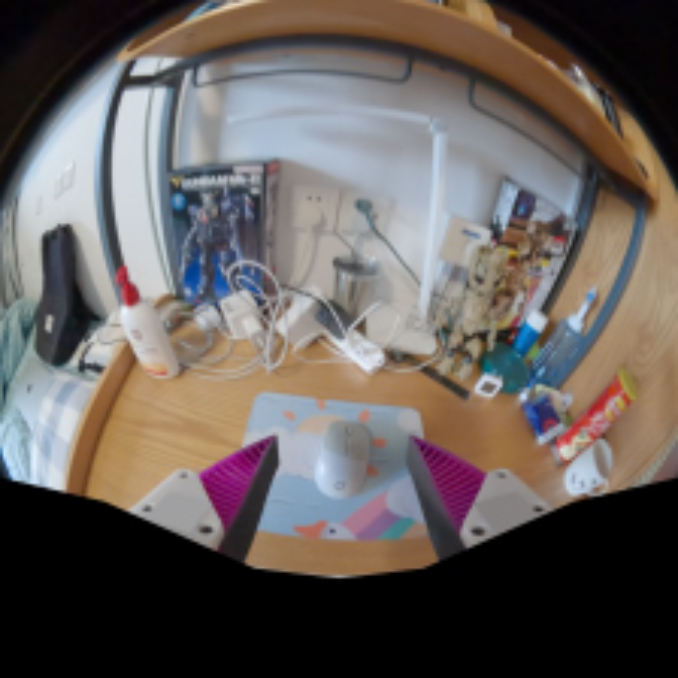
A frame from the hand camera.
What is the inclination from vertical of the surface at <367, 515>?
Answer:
90°
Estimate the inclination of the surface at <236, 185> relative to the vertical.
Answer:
1°
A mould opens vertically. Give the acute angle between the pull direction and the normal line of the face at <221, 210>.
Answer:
90°
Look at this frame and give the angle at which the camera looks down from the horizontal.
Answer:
43°
